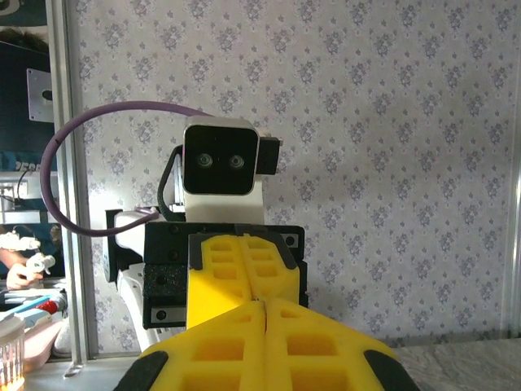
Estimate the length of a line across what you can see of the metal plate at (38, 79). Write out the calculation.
Real span ≈ 11.7 cm
Edge pixels: (38, 70), (41, 121)
Span in the image = √((41 - 38)² + (121 - 70)²) = 51 px
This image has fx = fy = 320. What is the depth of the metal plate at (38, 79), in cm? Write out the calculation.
Depth = focal length · real span / span in the image = 320 · 11.7 / 51 = 73.4 cm
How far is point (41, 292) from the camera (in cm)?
96.5
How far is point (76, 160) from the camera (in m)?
0.657
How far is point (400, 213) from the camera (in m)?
0.746
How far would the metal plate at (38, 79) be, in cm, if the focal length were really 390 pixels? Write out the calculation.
Depth = focal length · real span / span in the image = 390 · 11.7 / 51 = 89.5 cm
